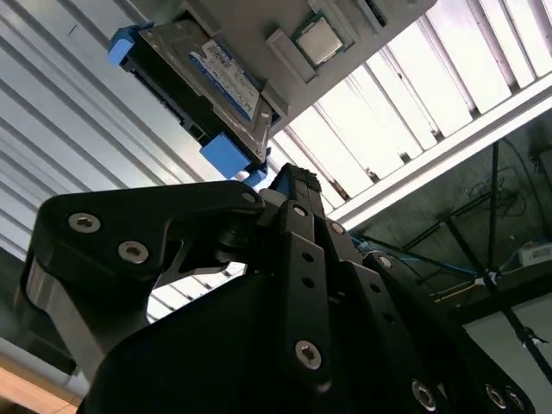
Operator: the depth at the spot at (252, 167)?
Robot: It's about 0.219 metres away.
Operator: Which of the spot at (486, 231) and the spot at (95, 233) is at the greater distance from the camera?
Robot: The spot at (486, 231), by depth.
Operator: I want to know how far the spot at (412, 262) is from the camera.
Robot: It's about 1.481 metres away.
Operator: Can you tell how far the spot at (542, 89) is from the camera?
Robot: It's 0.333 metres away.
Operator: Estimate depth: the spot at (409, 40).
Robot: Around 0.317 metres.
